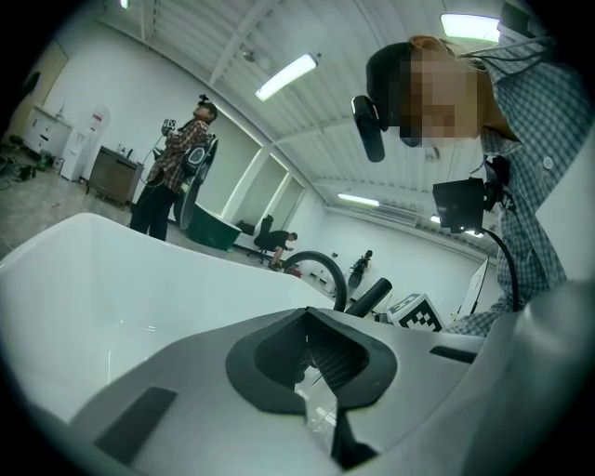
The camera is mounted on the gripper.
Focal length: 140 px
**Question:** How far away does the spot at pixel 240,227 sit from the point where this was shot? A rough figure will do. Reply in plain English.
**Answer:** It's roughly 340 cm from the lens.

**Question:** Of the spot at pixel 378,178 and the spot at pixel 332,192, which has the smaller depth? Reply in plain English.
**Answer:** That would be the spot at pixel 378,178.

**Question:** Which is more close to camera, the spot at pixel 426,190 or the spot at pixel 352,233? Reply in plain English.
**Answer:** The spot at pixel 426,190 is closer.

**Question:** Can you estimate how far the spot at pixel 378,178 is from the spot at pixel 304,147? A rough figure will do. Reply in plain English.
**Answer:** Around 189 cm.

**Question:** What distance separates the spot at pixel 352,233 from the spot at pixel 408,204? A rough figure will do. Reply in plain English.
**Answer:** Approximately 195 cm.

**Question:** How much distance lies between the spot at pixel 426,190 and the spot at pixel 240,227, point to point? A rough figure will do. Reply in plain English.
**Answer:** It comes to 434 cm.

